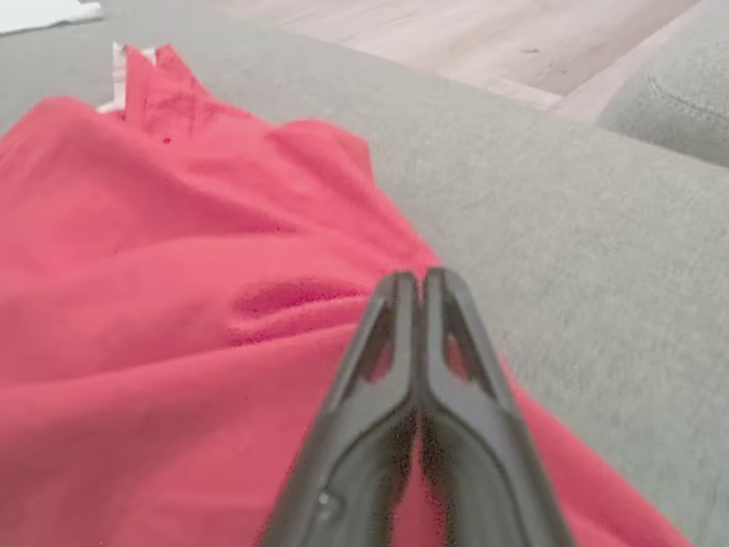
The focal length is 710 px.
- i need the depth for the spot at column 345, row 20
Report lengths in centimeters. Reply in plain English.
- The camera is separated from the spot at column 345, row 20 by 146.4 centimetres.
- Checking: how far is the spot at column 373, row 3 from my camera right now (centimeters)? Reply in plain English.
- From where the picture was taken, the spot at column 373, row 3 is about 155.1 centimetres away.
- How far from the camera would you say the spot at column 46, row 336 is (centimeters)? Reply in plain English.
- The depth of the spot at column 46, row 336 is 17.4 centimetres.
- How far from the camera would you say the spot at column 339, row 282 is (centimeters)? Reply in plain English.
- By my estimate, the spot at column 339, row 282 is 16.3 centimetres from the camera.
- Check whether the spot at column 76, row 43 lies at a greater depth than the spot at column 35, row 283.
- Yes.
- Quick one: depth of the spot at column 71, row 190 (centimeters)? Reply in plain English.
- The z-distance from the camera to the spot at column 71, row 190 is 22.5 centimetres.
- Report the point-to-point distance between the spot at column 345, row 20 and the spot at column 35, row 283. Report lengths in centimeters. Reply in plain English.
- The direct distance between the spot at column 345, row 20 and the spot at column 35, row 283 works out to 138.1 centimetres.
